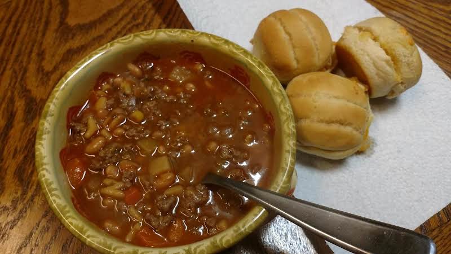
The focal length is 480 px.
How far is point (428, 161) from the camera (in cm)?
30.1
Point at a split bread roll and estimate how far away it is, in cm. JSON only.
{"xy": [329, 114], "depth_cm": 28.8}
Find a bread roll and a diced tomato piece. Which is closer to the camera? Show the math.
Bread roll: pixel (379, 56), depth ~ 30.3 cm
Diced tomato piece: pixel (149, 238), depth ~ 24.8 cm
Depths: 24.8 < 30.3
Closer to the camera: diced tomato piece
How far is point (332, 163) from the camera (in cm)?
30.7
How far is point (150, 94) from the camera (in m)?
0.284
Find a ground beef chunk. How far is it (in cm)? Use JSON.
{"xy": [106, 157], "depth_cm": 26.5}
